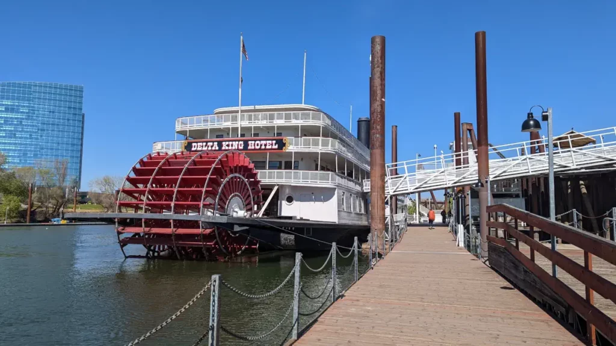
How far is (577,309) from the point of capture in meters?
3.86

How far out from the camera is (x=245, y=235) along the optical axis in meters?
14.9

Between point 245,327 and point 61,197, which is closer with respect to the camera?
point 245,327

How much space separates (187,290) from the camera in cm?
1023

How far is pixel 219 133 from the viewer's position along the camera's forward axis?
20.0 metres

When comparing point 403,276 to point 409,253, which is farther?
point 409,253

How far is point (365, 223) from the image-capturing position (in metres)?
22.3

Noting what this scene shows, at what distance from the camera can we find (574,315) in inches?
167

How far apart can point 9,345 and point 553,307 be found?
7306 mm

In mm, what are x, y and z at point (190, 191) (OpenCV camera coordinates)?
(-3887, 606, 14578)

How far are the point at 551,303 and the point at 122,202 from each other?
1366 cm

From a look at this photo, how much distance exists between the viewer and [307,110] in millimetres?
19547

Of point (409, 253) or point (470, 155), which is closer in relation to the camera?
point (409, 253)

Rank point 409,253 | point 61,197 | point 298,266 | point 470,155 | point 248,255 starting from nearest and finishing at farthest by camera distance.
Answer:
point 298,266 < point 409,253 < point 248,255 < point 470,155 < point 61,197

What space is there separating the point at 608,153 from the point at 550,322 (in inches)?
530

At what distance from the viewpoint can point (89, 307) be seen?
8.58m

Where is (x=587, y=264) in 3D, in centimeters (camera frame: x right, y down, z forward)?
(228, 75, 360)

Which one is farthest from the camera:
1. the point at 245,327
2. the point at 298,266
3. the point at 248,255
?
the point at 248,255

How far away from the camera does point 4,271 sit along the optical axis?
12.9 meters

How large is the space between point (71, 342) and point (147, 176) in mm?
9734

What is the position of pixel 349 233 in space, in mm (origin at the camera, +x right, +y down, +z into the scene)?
(1699, 2493, 18188)

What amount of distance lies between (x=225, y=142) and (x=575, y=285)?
14318mm

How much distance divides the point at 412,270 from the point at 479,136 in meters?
5.52
